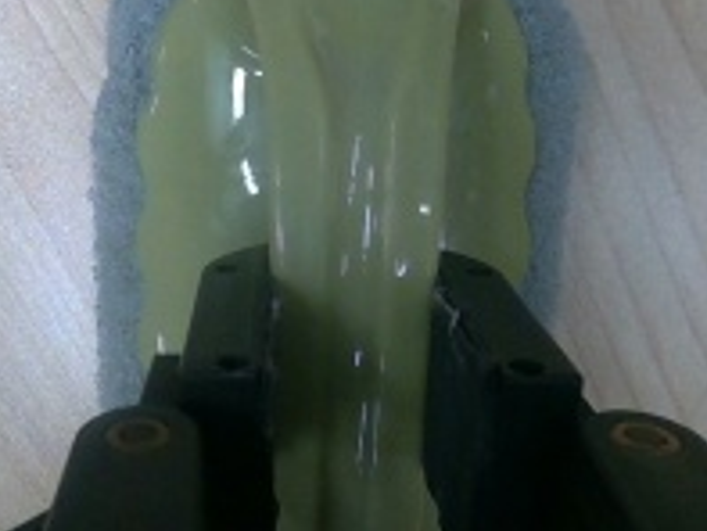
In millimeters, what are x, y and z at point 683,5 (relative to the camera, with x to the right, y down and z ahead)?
(60, -48, 152)

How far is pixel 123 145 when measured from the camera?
0.144 metres

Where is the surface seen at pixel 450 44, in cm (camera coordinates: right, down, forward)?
(1.1, -2.6, 9.5)

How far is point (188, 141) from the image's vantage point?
0.335ft

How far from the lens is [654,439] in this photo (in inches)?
2.96

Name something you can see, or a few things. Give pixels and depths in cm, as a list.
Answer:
- green-handled scrubbing sponge (342, 120): 9.2 cm

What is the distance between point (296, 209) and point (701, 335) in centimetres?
10.9

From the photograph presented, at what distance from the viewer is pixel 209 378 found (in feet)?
0.244

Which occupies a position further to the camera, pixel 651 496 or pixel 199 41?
pixel 199 41

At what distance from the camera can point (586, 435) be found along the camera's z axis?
0.075 meters

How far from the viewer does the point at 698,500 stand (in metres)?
0.067

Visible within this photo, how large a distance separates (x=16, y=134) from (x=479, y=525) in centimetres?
11.1

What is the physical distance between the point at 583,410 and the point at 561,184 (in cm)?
8.5

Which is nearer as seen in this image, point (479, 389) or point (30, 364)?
point (479, 389)

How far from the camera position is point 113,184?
0.481 ft

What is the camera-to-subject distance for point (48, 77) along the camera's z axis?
0.141m

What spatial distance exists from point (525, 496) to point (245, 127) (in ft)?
0.176

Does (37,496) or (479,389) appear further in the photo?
(37,496)
